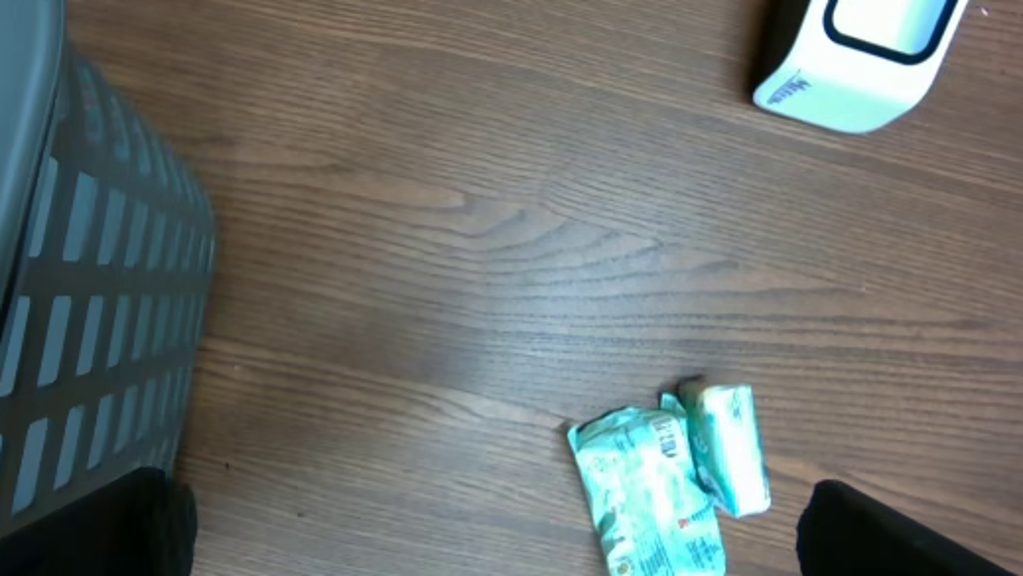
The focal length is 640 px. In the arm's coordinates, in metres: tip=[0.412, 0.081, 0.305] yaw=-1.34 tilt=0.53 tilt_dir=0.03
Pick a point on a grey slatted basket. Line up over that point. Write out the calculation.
Grey slatted basket: at (38, 361)
Spot straight below the gripper: (430, 364)
Gap right in the image: about -0.114 m
Gap up in the image: about 0.016 m
Image right, in the arm's axes = (cos(yaw), sin(yaw)) = (cos(-1.34), sin(-1.34)) = (0.229, -0.973)
Image up, in the arm's axes = (-sin(yaw), cos(yaw)) = (0.973, 0.229)
Move = gap right * image right + gap up * image up = -0.114 * (0.229, -0.973) + 0.016 * (0.973, 0.229) = (-0.011, 0.115) m
Target = tip + move = (0.412, 0.081) + (-0.011, 0.115) = (0.401, 0.196) m
Distance to move = sqrt((-0.011)^2 + 0.115^2) = 0.116 m
Already lined up (within 0.02 m)? 0.116 >= 0.02, so no
